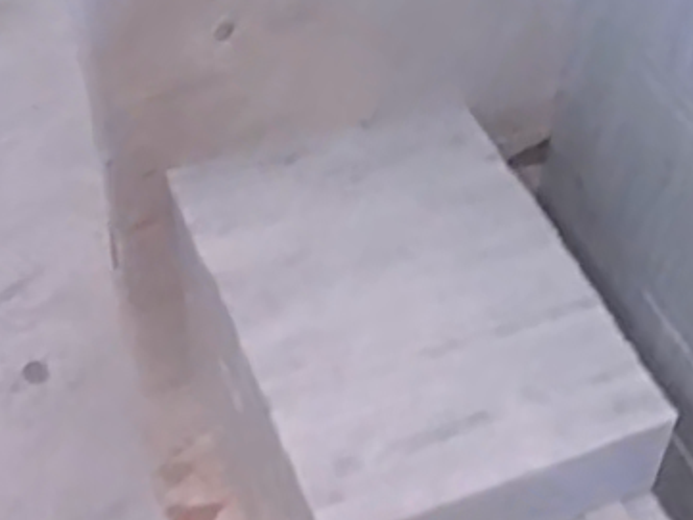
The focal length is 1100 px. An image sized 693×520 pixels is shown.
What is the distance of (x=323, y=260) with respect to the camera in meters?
0.97

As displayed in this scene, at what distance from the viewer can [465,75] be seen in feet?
3.56

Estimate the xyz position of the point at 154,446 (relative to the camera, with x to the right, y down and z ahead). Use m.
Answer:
(-0.212, 0.205, 1.210)

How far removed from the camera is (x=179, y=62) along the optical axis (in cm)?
94.6

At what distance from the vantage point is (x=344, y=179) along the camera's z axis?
3.364ft

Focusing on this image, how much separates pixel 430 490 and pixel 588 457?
13.4 centimetres

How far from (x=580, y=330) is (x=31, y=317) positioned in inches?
34.47

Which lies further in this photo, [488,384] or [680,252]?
[680,252]

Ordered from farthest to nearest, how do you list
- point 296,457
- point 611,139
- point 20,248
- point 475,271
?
point 20,248, point 611,139, point 475,271, point 296,457

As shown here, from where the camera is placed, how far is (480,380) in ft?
2.93

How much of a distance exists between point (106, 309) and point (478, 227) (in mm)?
701

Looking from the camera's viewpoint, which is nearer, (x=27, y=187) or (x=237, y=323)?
(x=237, y=323)

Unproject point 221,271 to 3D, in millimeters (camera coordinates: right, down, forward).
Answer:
(-108, 10, 950)

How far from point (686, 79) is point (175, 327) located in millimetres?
567

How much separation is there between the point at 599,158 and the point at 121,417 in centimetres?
69.6

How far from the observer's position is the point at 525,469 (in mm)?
858

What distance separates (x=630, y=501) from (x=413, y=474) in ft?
0.73

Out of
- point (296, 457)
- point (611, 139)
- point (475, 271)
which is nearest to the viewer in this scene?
point (296, 457)

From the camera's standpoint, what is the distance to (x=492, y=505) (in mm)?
869

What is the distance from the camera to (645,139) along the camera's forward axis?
3.427 ft

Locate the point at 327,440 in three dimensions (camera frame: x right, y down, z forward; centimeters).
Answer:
(-1.5, 14.1, 85.6)

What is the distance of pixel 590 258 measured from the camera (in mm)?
1184

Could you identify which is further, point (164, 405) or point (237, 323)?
point (164, 405)
